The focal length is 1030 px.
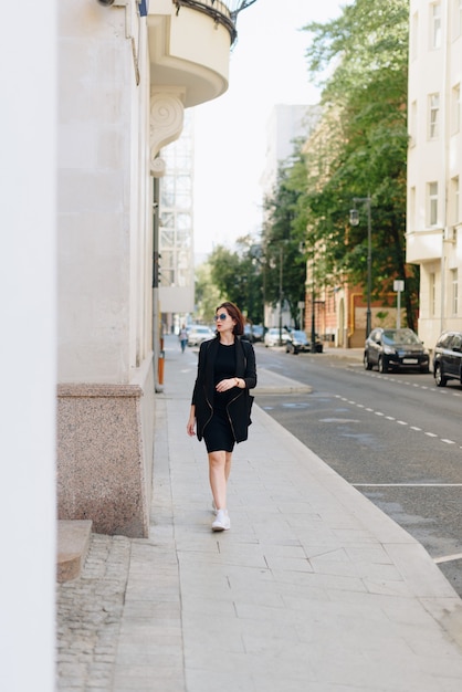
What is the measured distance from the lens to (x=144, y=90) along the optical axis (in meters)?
11.1

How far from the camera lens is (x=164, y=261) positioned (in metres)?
71.3

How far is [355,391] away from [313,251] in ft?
93.8

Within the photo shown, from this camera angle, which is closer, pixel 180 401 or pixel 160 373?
pixel 180 401

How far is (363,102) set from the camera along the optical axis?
46562 mm

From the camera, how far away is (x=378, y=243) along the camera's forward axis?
51.9m

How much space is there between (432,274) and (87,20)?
3964 cm

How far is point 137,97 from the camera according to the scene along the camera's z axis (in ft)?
29.0

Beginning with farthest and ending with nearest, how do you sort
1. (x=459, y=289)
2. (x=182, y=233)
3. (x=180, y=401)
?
1. (x=182, y=233)
2. (x=459, y=289)
3. (x=180, y=401)

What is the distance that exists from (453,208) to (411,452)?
30.4 metres

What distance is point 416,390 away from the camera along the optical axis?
2606cm

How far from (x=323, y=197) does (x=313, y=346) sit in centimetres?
1339

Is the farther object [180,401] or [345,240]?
[345,240]

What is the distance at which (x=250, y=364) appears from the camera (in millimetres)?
7730

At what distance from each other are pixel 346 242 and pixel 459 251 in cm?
1261

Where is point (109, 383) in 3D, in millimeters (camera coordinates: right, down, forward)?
(-845, 259, 7176)

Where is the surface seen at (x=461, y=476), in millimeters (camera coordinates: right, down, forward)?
(2451, 1393, 10930)

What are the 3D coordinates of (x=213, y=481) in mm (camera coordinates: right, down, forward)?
(-126, 992, 7531)

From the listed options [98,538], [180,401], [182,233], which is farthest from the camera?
[182,233]

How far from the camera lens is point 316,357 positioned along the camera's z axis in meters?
54.1

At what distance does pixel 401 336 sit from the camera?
3672 centimetres

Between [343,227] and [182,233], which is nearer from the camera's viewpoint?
[343,227]

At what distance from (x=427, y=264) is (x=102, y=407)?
1585 inches
